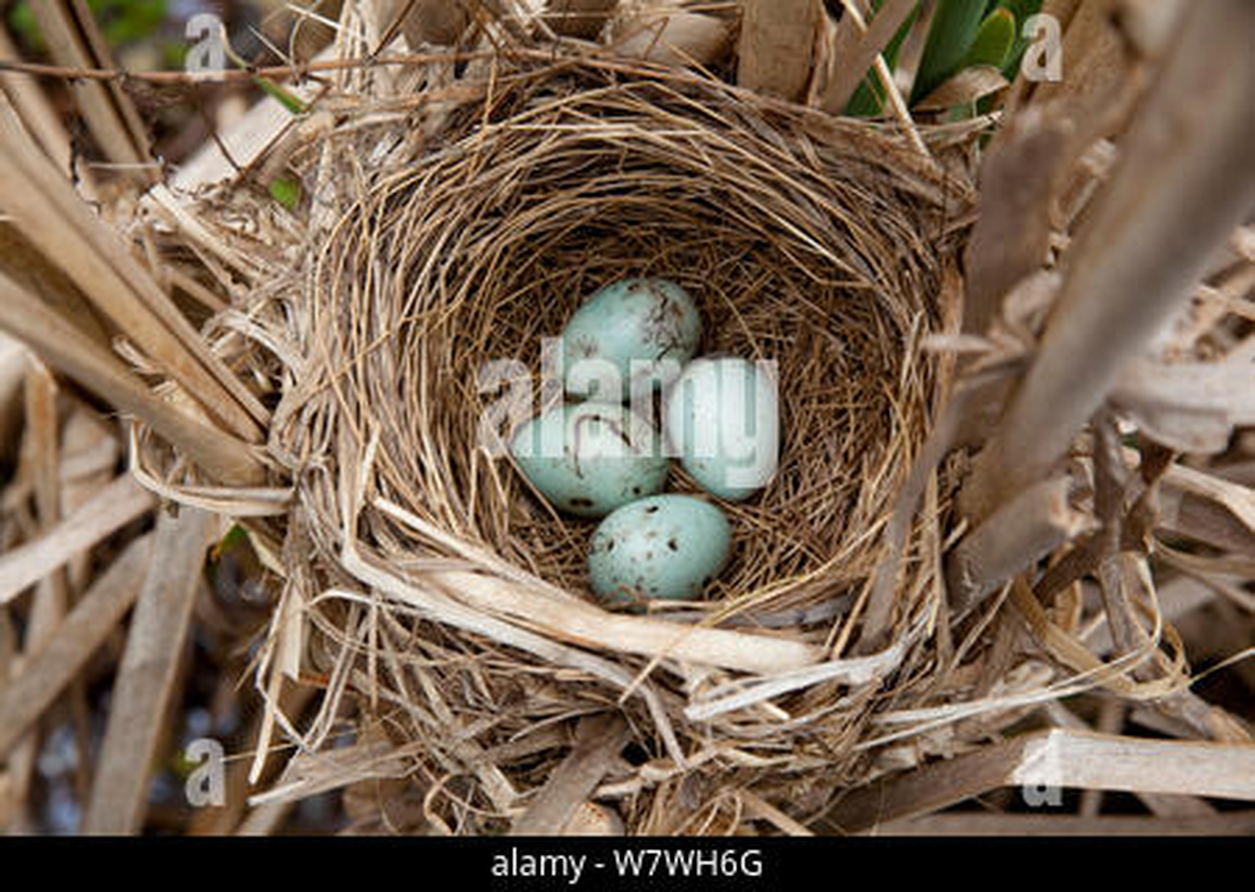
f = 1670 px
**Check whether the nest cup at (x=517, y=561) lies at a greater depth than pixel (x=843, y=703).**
Yes

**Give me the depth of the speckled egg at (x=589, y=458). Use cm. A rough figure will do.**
27 cm

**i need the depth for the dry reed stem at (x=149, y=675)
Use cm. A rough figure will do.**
28 cm

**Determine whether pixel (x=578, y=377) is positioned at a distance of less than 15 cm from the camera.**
No

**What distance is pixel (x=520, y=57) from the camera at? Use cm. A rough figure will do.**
25 cm

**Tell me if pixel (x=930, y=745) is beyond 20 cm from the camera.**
Yes

